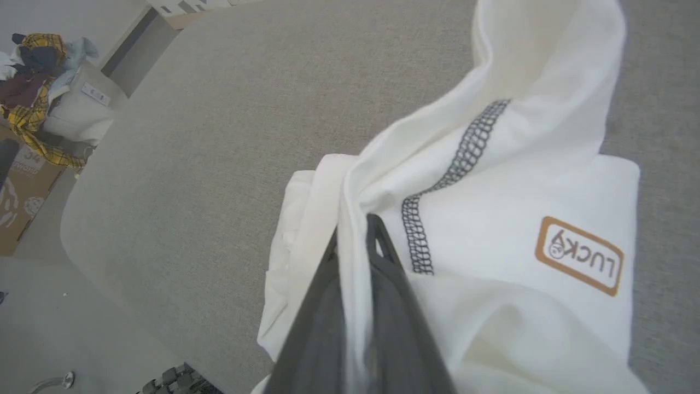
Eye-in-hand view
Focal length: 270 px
Horizontally in the photo, is the path from the fabric at 331,66 to the garment at 487,181 to the right or to the left? -> Right
does moving the fabric at 331,66 to the garment at 487,181 mean bringing it closer to the camera or farther from the camera? -> Closer
Taking the fabric at 331,66 as reference, does the brown-bordered LUCKY label lie to the right or left of it in the picture? -> Right
If the fabric at 331,66 stays put, does the brown-bordered LUCKY label need a nudge closer to the camera or farther from the camera to meet it? -> Farther
